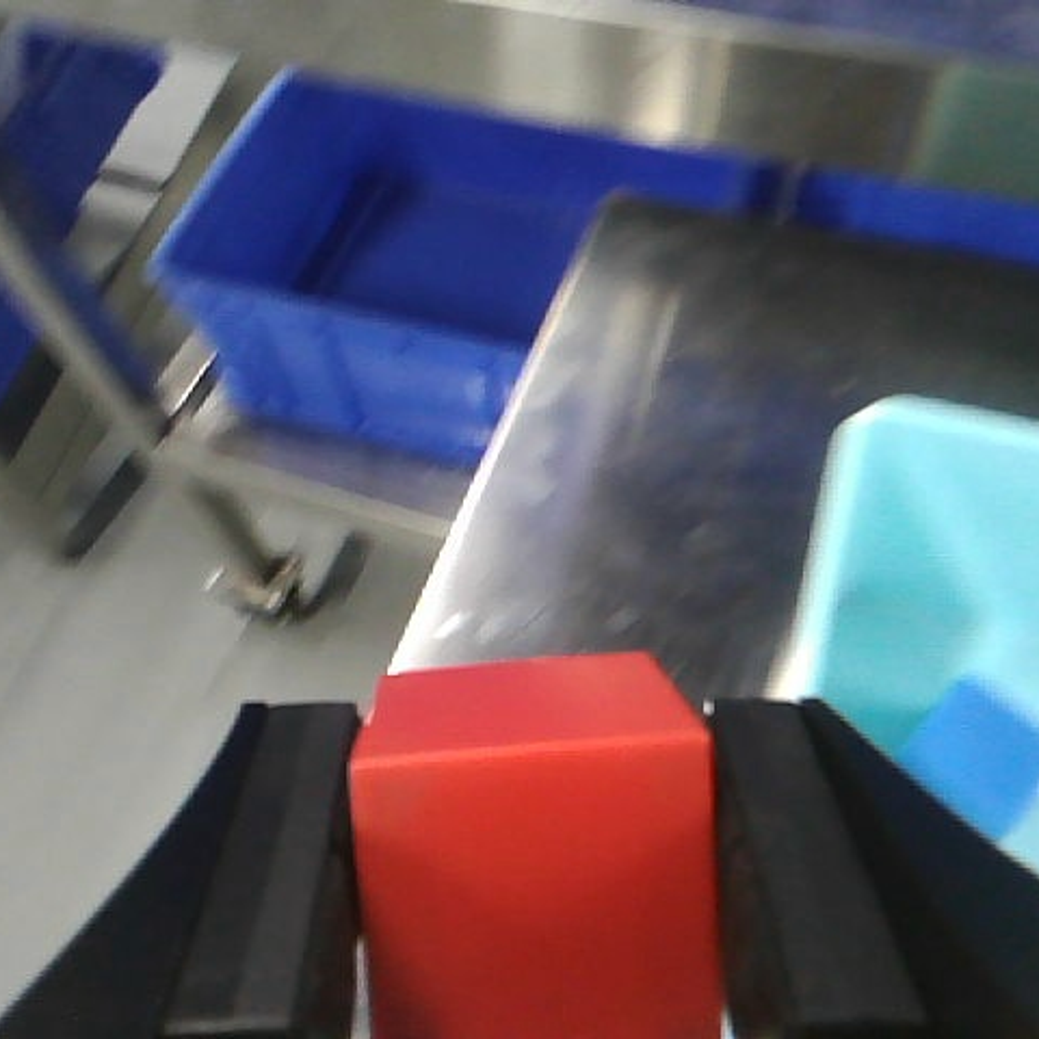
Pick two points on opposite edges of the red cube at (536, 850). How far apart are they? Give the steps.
True size: about 3.3 cm
Edge pixels: (355, 858), (714, 843)
Size in the image = sqrt((714 - 355)^2 + (858 - 843)^2) = 359 px
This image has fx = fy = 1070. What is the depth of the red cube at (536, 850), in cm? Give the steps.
Depth = focal length * true size / size in the image = 1070 * 3.3 / 359 = 9.8 cm
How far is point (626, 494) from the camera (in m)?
0.427
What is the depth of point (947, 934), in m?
0.071
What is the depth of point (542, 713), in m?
0.105
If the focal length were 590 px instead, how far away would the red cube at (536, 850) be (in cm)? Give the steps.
Depth = focal length * true size / size in the image = 590 * 3.3 / 359 = 5.4 cm
